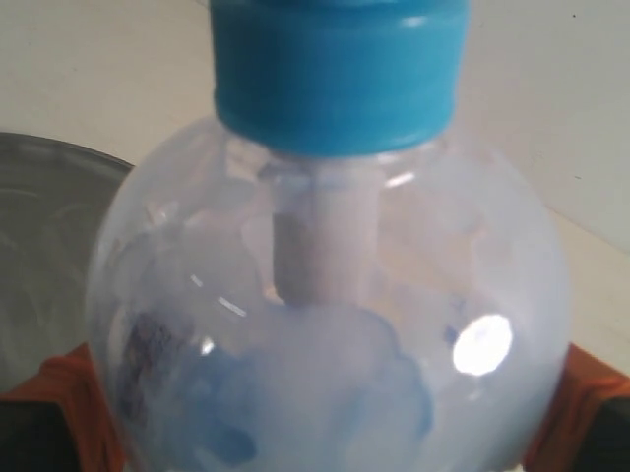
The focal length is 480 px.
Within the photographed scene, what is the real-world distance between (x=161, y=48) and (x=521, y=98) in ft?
1.175

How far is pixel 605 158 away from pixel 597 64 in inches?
3.59

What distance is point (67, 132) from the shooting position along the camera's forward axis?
351mm

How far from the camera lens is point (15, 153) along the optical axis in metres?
0.303

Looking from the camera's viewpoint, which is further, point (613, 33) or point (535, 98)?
point (535, 98)

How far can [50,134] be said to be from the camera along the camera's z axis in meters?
0.343

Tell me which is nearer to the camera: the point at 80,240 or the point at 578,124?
the point at 80,240

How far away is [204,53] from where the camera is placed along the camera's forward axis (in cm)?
51.0

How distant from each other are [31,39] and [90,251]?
249mm

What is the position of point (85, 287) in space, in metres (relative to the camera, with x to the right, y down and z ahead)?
(-0.123, 0.038, 0.263)

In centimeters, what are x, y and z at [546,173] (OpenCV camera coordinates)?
(23.9, -4.5, 50.1)

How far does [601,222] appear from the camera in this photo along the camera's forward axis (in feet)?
1.638

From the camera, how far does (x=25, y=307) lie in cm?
24.4

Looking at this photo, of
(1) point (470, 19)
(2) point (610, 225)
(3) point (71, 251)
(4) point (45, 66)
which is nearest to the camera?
(3) point (71, 251)

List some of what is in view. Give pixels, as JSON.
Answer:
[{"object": "clear bottle", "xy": [326, 295]}]

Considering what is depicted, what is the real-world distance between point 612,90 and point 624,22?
0.192 feet

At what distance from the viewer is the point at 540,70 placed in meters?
0.457

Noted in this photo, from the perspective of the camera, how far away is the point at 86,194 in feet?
1.003
